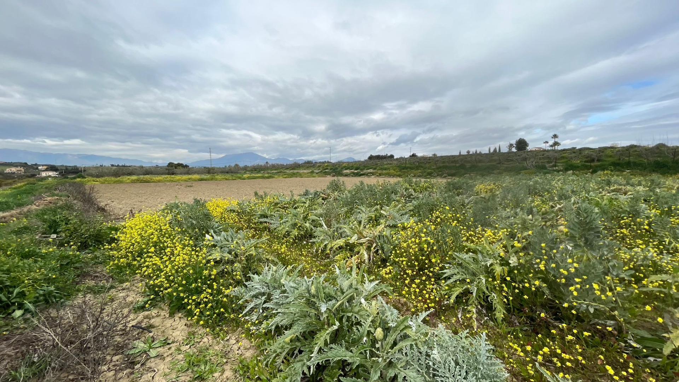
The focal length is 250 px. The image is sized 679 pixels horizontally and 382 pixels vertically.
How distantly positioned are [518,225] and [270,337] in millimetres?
4128

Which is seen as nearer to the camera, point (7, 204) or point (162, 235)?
point (162, 235)

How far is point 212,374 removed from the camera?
2.63 meters

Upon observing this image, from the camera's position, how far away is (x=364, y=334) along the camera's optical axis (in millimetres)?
2270

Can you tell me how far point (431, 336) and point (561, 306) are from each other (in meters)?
1.78

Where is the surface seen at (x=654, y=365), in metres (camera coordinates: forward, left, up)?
(2.14, -2.74, -1.52)

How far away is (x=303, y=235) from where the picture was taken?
23.5ft

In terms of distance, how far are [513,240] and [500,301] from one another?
4.05 ft

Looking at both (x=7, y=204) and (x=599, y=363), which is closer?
(x=599, y=363)

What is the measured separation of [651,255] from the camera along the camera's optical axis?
292 centimetres

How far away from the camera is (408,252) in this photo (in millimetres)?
4836

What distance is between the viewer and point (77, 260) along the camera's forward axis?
5004mm

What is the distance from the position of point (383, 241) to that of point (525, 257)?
256cm

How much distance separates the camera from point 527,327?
9.76ft

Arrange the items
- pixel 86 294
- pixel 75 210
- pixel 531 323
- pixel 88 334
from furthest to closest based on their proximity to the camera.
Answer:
pixel 75 210 > pixel 86 294 > pixel 531 323 > pixel 88 334

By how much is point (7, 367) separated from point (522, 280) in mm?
5662

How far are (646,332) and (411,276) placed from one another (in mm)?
2668

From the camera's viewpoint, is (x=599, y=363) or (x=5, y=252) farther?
(x=5, y=252)

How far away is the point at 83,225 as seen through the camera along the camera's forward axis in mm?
6480

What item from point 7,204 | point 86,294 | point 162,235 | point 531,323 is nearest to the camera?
point 531,323

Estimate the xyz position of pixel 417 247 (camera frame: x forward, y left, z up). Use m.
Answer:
(4.73, -1.50, -1.09)

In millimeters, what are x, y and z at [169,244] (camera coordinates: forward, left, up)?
(5168, 3569, -1127)

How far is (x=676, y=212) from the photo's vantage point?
520 cm
